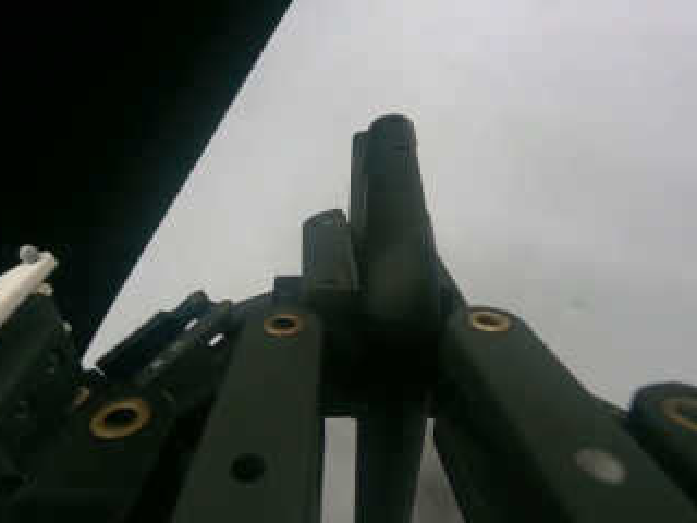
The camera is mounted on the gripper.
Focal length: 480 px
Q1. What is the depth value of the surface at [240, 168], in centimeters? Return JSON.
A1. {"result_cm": 43.2}

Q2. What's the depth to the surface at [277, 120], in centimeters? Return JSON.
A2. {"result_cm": 42.5}

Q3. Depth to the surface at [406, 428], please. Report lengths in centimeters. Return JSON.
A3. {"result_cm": 8.8}

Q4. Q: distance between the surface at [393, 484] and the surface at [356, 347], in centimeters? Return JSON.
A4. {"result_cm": 3.3}

